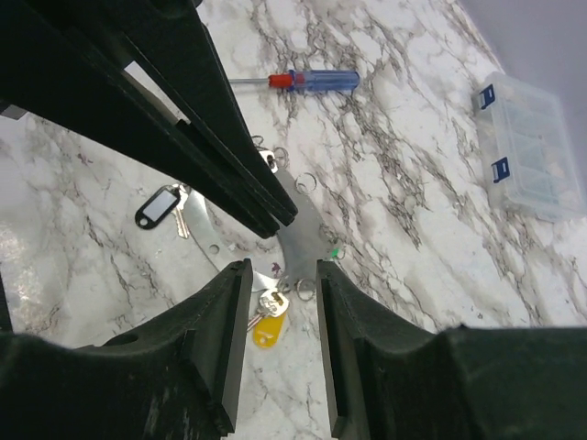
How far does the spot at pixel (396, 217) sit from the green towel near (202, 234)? Not found.
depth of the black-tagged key 12.8 inches.
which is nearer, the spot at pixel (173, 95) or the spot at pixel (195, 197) The spot at pixel (173, 95).
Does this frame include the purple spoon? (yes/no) No.
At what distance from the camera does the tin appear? Not in this picture.
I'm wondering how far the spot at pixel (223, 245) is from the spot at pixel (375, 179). 7.7 inches.
